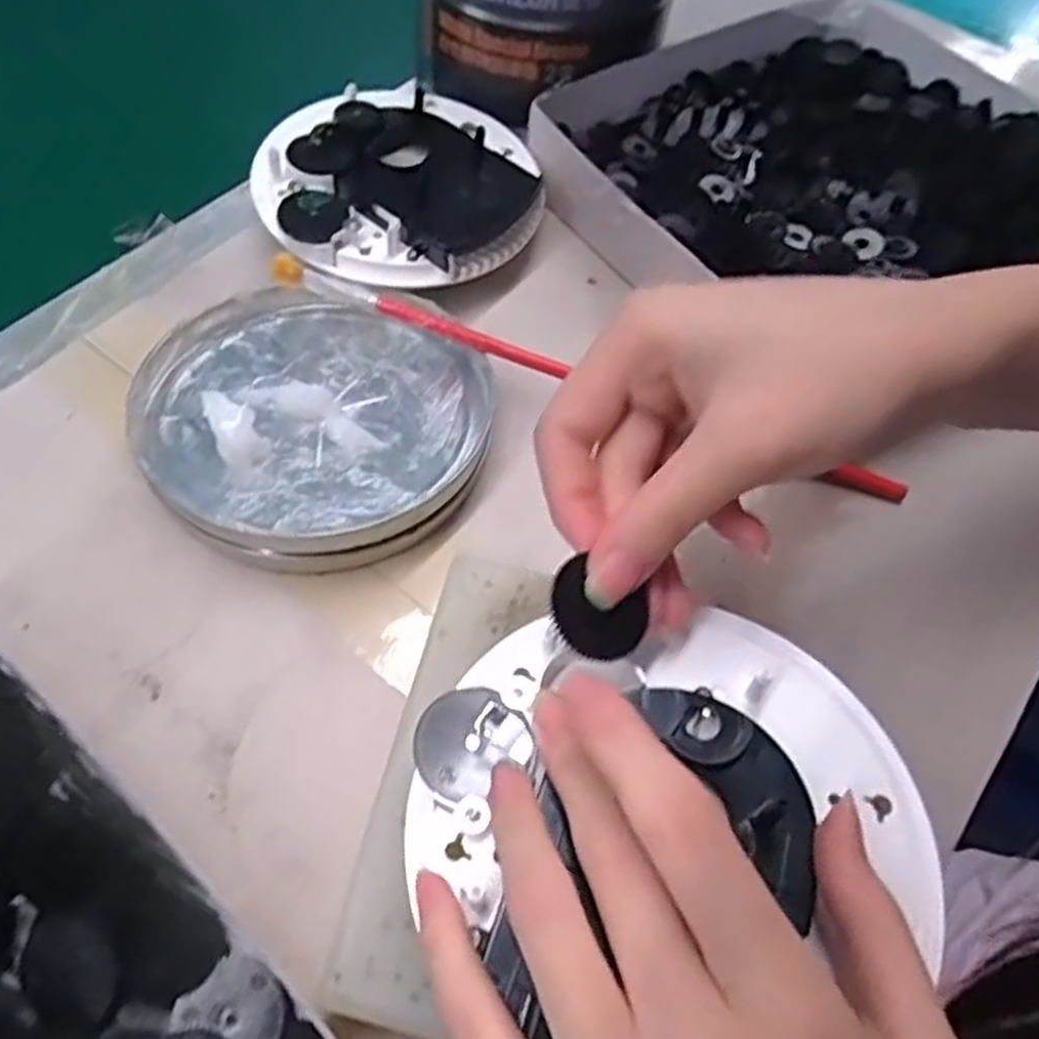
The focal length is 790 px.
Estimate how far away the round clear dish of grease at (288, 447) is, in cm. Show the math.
Endpoints: (125, 423), (493, 423)
Physical size ≈ 13.7 cm
Size in pixels = 493 - 125 = 368 px
Depth = focal length * physical size / size in pixels = 790 * 13.7 / 368 = 29.4 cm
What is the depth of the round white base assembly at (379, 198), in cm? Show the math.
Endpoints: (250, 184), (544, 186)
Physical size ≈ 13.0 cm
Size in pixels = sqrt((544 - 250)^2 + (186 - 184)^2) = 294 px
Depth = focal length * physical size / size in pixels = 790 * 13.0 / 294 = 34.9 cm
